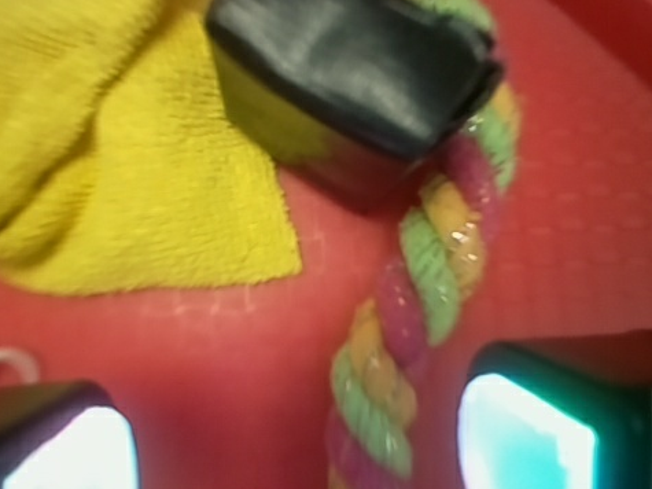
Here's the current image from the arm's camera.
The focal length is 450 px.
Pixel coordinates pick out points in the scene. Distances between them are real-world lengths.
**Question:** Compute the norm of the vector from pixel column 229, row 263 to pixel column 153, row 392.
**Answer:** 3.4 centimetres

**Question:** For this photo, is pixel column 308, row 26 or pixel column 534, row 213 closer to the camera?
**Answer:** pixel column 308, row 26

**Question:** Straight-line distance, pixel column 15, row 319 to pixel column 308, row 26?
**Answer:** 9.3 centimetres

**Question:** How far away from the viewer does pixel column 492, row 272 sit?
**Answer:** 10.8 centimetres

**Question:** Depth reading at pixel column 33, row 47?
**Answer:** 9.4 centimetres

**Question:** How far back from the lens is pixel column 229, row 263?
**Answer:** 10.4 centimetres

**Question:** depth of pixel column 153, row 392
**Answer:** 10.0 centimetres

